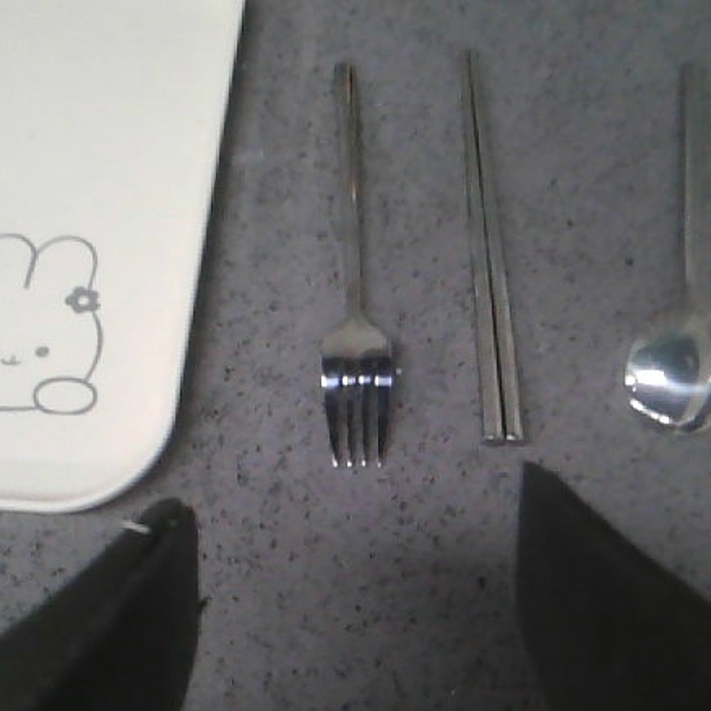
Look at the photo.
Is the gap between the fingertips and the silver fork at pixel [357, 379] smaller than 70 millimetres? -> No
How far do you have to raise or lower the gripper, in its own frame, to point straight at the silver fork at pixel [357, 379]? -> Down by 41 millimetres
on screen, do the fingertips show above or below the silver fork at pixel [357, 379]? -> Below
